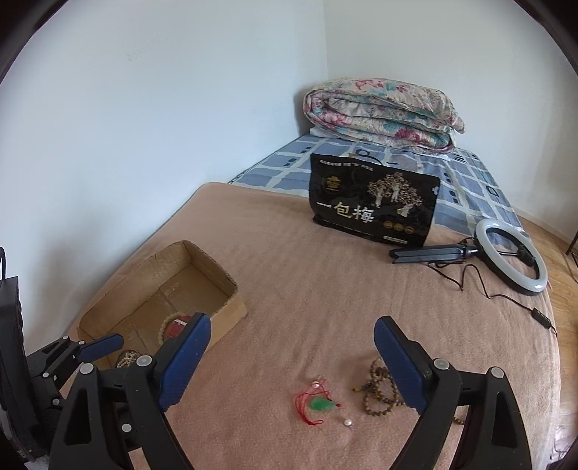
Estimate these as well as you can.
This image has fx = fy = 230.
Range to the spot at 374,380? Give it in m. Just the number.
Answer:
0.217
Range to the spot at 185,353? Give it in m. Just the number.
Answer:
0.077
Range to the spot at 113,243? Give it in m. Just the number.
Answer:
0.393
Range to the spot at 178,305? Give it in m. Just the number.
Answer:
0.315
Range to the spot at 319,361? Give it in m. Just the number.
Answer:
0.249
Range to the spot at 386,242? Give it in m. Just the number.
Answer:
0.403
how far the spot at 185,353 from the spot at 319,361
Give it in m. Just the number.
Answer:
0.219
